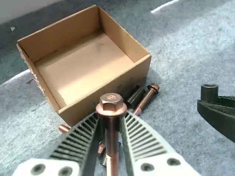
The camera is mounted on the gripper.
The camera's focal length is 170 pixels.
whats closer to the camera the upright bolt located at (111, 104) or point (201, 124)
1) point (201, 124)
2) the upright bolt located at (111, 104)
2) the upright bolt located at (111, 104)
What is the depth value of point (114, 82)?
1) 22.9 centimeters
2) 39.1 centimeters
1) 22.9 centimeters
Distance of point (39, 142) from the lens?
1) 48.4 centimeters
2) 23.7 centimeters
2) 23.7 centimeters
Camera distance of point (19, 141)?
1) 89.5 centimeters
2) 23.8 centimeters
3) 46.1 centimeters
2) 23.8 centimeters
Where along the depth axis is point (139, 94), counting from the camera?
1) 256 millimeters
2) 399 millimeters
1) 256 millimeters
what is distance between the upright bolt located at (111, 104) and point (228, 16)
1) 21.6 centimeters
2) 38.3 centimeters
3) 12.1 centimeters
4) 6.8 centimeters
2) 38.3 centimeters
